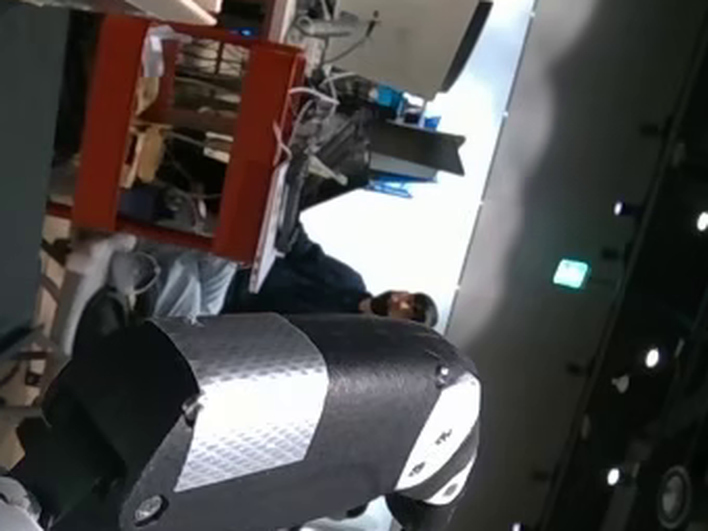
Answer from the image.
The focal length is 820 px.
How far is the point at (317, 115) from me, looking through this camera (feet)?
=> 6.3 ft.
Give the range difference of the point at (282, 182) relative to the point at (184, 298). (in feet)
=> -1.0 ft.
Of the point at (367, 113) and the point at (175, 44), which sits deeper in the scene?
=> The point at (367, 113).
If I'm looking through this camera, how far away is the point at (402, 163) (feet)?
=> 7.0 ft.
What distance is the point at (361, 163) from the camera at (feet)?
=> 6.7 ft.
